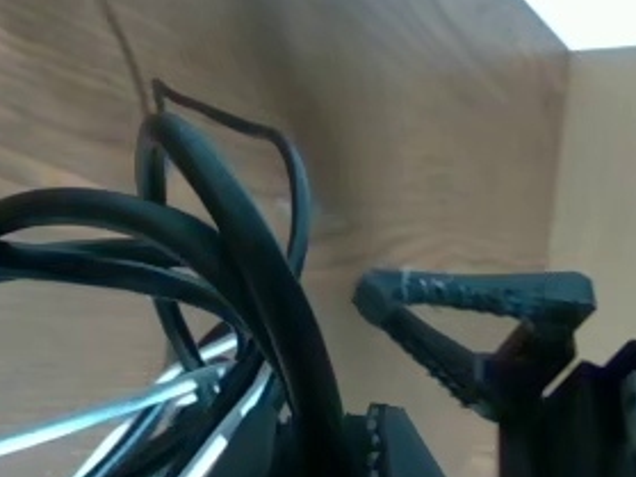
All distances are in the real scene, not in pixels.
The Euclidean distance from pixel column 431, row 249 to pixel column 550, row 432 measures 0.46 m.
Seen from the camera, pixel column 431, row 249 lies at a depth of 0.71 m.
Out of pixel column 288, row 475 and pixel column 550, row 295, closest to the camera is pixel column 288, row 475.
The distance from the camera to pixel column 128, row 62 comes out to 0.40 m.
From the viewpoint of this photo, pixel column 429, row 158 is 0.69 m away.
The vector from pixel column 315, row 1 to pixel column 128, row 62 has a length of 0.18 m.
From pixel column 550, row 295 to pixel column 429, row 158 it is 0.45 m.
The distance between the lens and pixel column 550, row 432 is 0.25 m.
